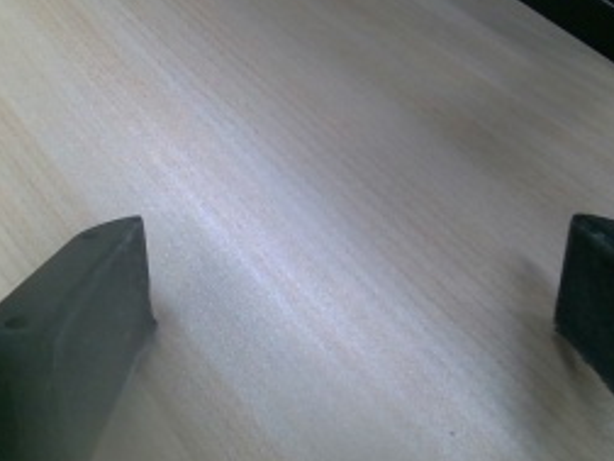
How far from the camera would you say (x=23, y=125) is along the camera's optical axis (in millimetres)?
126

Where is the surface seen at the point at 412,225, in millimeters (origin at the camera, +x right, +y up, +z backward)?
(22, 1, -113)

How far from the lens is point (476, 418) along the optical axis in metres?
0.095

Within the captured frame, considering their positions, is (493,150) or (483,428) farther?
(493,150)

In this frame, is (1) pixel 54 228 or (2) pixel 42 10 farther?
(2) pixel 42 10

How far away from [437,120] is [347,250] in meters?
0.040

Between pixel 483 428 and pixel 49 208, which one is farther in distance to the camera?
pixel 49 208

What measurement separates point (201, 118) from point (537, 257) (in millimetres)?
82

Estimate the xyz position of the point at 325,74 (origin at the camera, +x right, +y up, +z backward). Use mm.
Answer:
(5, 39, -132)

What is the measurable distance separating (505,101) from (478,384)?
6.8 centimetres

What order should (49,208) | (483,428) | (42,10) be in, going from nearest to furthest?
(483,428) < (49,208) < (42,10)

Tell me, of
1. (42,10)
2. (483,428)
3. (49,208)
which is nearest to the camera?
(483,428)

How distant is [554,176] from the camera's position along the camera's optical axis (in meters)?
0.118

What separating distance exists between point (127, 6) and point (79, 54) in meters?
0.021

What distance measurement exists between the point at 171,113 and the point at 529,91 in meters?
0.088

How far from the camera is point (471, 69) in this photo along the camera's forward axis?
0.132m

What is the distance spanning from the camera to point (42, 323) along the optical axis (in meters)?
0.061

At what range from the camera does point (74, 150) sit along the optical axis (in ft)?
0.403

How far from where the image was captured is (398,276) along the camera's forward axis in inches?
4.23

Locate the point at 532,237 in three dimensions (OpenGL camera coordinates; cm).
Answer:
(4.7, -0.1, -11.1)

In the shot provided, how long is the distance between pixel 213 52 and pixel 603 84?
0.323 feet

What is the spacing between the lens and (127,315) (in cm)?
8.2

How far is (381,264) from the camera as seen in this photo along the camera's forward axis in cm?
10.9
